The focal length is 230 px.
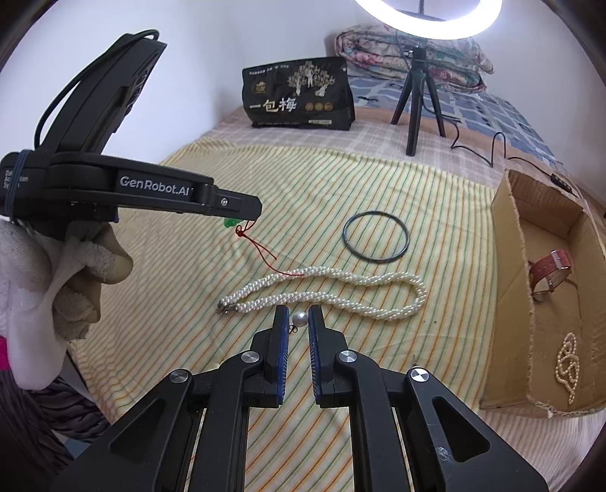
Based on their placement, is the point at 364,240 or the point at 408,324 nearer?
the point at 408,324

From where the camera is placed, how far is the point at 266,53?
1.815 ft

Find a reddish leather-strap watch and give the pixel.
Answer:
[548,274]

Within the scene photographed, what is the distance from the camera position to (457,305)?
16.5 cm

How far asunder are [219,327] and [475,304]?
23.3cm

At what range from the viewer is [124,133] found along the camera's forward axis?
0.334 m

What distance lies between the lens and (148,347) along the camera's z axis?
0.188m

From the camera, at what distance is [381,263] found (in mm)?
208

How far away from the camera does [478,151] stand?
31.6cm

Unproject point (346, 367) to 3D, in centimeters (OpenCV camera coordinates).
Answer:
(1.7, 4.0, 7.2)

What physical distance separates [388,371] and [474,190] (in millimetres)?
305

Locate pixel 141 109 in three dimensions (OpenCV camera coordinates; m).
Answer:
(-0.335, -0.304, 0.343)

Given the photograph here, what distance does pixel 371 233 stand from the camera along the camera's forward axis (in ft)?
0.755

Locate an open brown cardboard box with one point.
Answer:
(508,265)

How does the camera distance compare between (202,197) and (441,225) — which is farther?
(441,225)

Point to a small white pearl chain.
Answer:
(566, 365)

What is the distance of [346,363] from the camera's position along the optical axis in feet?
0.241

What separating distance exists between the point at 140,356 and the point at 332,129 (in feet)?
1.576

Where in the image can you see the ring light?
(428, 19)

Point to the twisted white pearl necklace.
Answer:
(325, 293)

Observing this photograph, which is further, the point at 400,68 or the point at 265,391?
the point at 400,68

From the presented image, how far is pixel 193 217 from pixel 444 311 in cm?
31.3
